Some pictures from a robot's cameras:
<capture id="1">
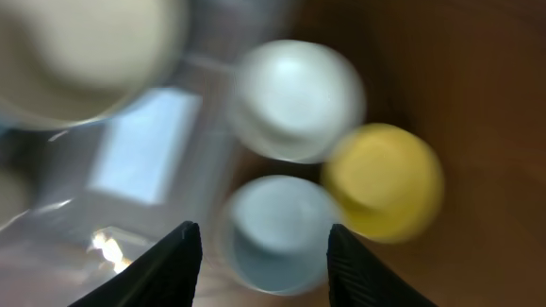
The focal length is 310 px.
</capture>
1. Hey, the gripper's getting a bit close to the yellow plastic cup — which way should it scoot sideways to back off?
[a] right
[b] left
[b]
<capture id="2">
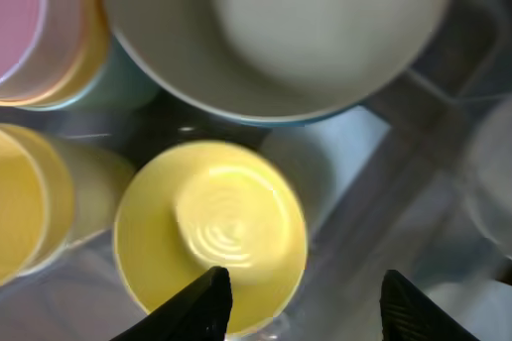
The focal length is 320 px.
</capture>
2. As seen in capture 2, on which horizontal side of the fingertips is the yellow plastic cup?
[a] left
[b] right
[a]
